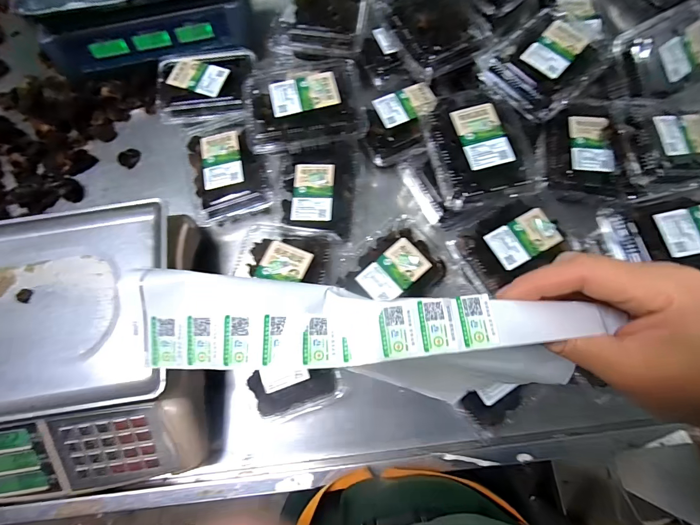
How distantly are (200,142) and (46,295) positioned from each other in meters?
0.289

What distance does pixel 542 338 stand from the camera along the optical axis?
6.84 inches

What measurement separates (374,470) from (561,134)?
55.0 centimetres

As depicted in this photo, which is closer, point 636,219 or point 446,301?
point 446,301

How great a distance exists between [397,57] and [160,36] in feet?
1.327

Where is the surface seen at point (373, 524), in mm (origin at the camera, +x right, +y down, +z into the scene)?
(23, 249, 329)

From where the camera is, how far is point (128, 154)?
59.7cm

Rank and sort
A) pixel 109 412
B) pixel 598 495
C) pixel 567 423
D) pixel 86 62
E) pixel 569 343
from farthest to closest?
pixel 598 495 > pixel 86 62 > pixel 567 423 > pixel 109 412 > pixel 569 343

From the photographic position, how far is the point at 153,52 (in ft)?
2.064

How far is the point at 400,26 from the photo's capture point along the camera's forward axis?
1.753ft

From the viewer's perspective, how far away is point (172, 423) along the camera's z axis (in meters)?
0.419

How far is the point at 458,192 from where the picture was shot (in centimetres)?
45.2

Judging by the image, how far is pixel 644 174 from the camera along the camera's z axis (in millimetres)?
457

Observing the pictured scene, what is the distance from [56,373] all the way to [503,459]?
0.539m

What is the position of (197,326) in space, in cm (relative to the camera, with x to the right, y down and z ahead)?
(-7.7, 3.2, 17.5)

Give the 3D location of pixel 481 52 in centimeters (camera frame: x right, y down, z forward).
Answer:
(20.8, -33.2, 54.9)

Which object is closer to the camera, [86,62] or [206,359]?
[206,359]

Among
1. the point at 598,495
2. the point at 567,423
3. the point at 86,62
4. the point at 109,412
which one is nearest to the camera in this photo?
the point at 109,412

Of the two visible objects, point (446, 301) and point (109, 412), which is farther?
point (109, 412)

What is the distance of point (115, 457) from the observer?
1.382 ft

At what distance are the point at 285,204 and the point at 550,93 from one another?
0.414 m

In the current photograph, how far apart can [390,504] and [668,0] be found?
966 mm

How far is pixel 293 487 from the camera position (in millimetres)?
425
